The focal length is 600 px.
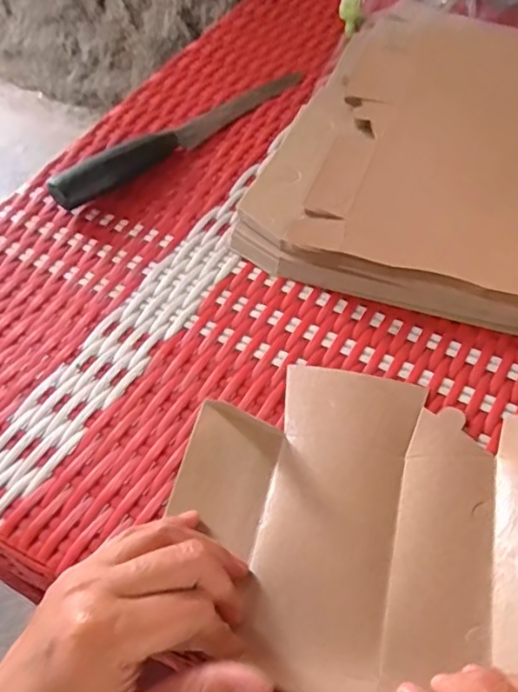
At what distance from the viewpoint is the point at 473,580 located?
0.276 m

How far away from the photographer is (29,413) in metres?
0.356

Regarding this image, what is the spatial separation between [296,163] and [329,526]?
0.884 feet

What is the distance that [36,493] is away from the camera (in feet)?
1.063

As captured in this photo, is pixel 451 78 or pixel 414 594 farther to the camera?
pixel 451 78

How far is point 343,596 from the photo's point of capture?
0.908 feet

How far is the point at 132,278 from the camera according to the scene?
42.8cm

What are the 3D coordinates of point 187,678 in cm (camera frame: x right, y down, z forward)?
(-2.7, 12.6, 21.6)

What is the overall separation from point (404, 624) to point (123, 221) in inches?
13.42

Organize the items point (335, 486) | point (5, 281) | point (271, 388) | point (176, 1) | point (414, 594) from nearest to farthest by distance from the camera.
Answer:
1. point (414, 594)
2. point (335, 486)
3. point (271, 388)
4. point (5, 281)
5. point (176, 1)

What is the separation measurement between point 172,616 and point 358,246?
0.836 ft

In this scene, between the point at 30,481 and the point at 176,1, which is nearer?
the point at 30,481

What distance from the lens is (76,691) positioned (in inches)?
8.21

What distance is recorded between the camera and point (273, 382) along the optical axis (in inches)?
14.27

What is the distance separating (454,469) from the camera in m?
0.315

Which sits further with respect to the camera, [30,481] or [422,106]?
[422,106]

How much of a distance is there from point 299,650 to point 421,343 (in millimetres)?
201

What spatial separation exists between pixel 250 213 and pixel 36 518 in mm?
235

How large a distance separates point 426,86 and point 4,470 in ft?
1.369

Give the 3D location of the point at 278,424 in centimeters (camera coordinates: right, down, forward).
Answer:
(1.2, 4.6, 34.4)

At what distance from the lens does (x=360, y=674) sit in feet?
0.824

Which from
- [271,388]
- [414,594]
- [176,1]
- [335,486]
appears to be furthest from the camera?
[176,1]

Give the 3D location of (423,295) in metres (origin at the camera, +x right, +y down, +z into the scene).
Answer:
(0.105, -0.031, 0.378)
